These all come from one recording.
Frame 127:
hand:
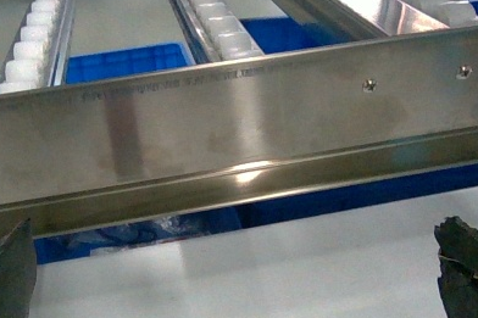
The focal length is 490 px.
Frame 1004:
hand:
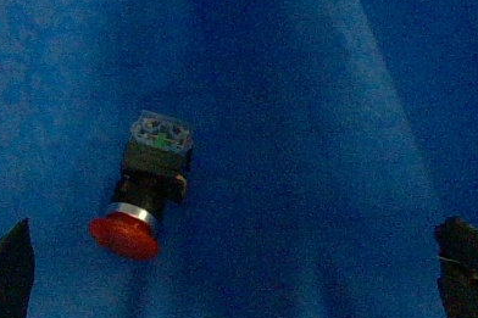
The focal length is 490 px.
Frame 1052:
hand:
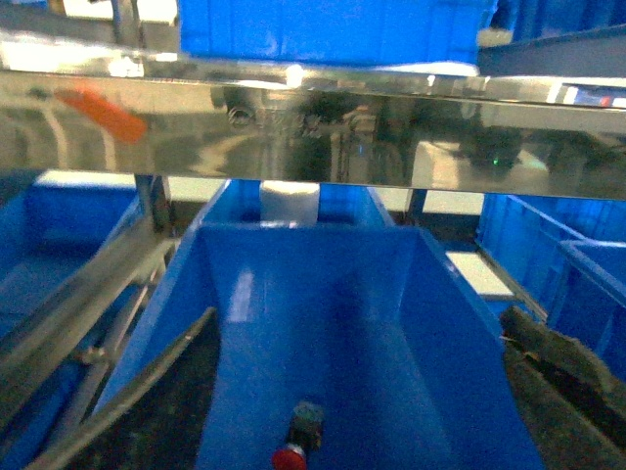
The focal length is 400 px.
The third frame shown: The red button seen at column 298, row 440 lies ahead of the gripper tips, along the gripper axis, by 0.182 m.
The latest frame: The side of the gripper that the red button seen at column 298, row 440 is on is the left.
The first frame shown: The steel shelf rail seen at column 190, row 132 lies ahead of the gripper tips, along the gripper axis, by 0.155 m.
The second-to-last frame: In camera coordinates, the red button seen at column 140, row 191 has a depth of 0.258 m.
